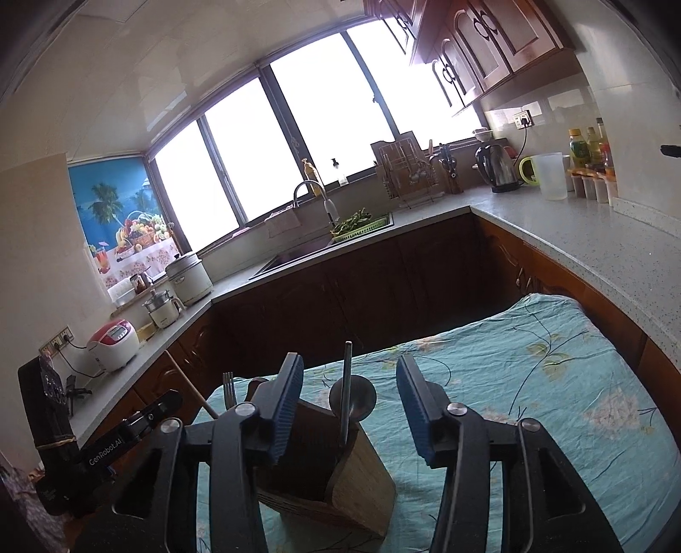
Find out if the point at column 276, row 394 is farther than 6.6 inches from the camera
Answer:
nope
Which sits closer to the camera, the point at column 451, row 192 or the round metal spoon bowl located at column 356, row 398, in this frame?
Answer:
the round metal spoon bowl located at column 356, row 398
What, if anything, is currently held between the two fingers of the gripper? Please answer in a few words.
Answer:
Nothing; the gripper is open.
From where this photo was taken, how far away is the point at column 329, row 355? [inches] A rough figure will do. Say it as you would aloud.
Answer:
fifty-one inches
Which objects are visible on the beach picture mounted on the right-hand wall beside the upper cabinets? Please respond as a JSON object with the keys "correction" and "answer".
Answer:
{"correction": "The beach picture is on the left side of the scene, beside the windows, not on the right-hand wall.", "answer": "It shows palm trees and a basket of fruit."}
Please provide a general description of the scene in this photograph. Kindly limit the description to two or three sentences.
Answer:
The photograph shows a kitchen with dark wooden cabinets, a pale speckled countertop and a row of bright windows above the sink. In the foreground, two dark gripper fingers are positioned near a wooden utensil holder on a surface covered with a floral cloth. Various appliances, bottles and containers are arranged along the counter.
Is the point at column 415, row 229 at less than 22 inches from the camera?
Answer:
nope
